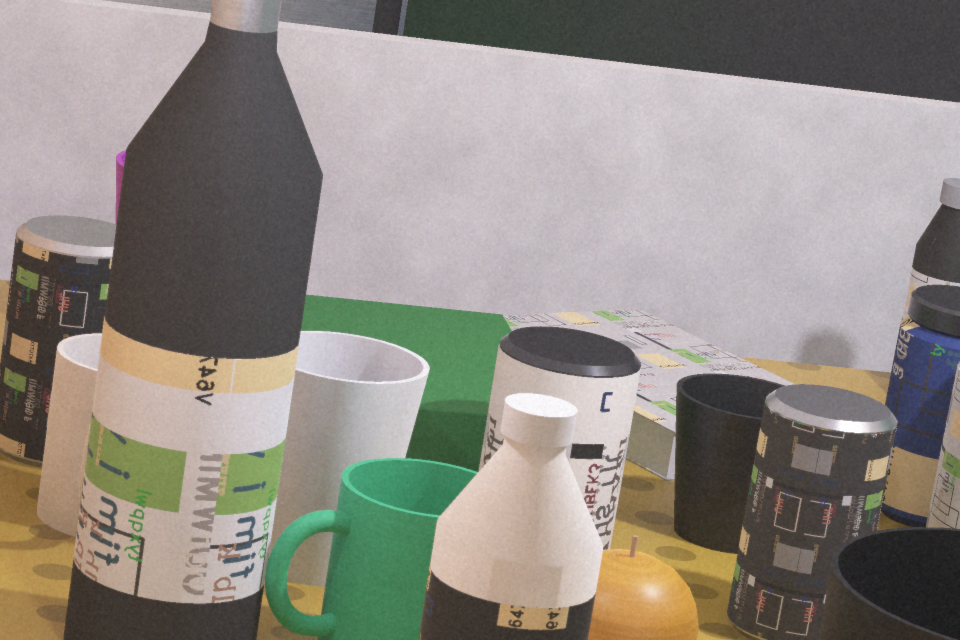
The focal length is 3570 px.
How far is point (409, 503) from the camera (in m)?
1.692
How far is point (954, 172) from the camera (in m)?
2.459
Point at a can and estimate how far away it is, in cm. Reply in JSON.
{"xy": [806, 504], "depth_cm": 174.4}
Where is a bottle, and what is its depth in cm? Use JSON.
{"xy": [517, 539], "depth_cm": 144.3}
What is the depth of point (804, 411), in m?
1.741
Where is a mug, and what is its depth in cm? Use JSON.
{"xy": [370, 550], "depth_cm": 162.4}
